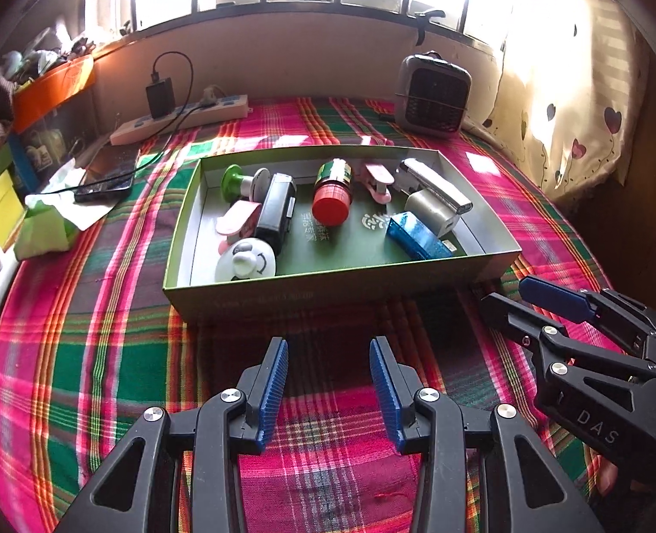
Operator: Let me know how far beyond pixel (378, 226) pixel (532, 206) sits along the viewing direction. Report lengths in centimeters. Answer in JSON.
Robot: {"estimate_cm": 7.3}
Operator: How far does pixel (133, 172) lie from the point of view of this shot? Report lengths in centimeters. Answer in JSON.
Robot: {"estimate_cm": 24.1}
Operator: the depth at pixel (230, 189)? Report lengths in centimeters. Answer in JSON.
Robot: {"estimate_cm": 20.3}
